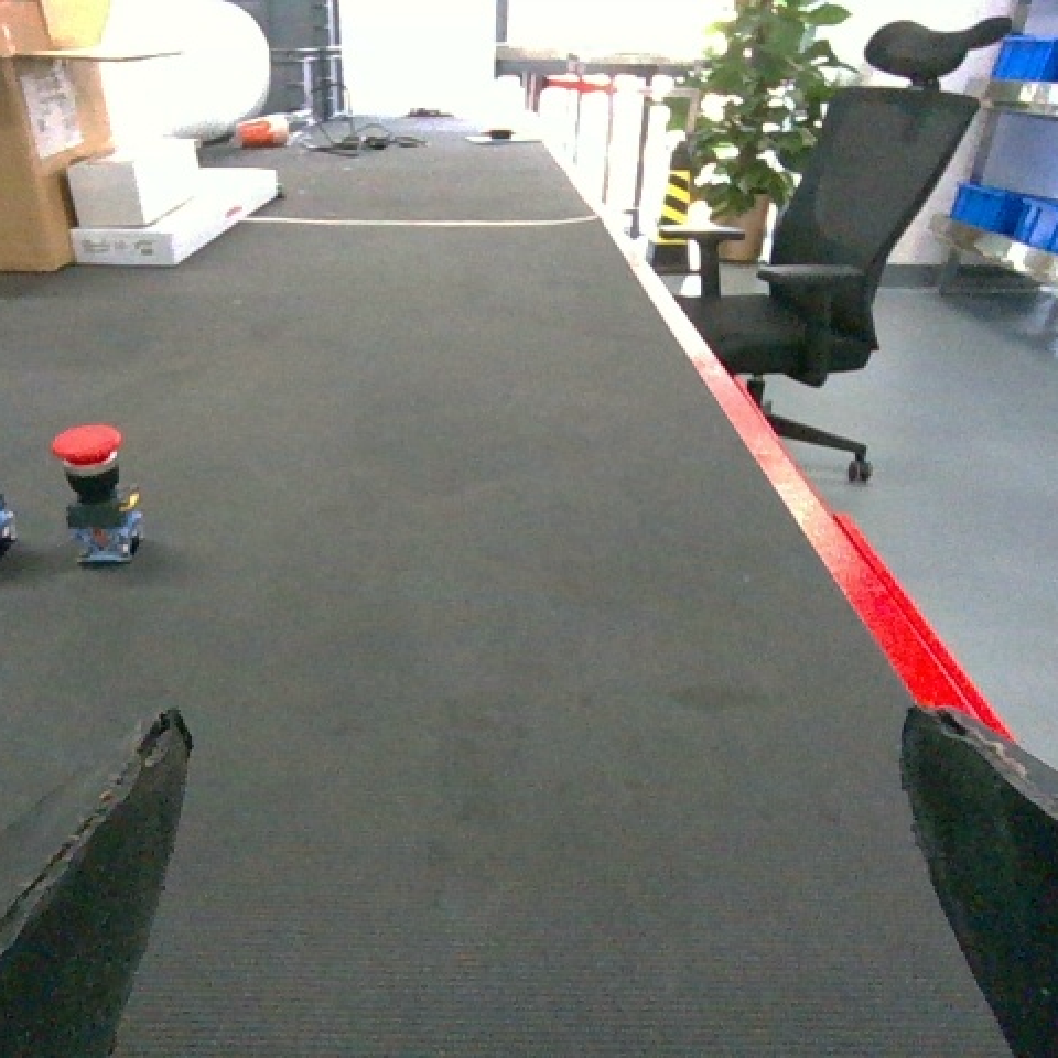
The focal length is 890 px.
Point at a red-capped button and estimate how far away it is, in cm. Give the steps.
Location: (84, 446)
Edge pixels: (51, 451), (119, 440)
Apparent size = √((119 − 51)² + (451 − 440)²) = 69 px
Actual size ≈ 3.7 cm
Depth = focal length × actual size ÷ apparent size = 890 × 3.7 ÷ 69 = 47.7 cm
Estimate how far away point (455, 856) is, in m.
0.354
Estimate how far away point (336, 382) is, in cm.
82.0
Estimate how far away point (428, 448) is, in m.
0.694
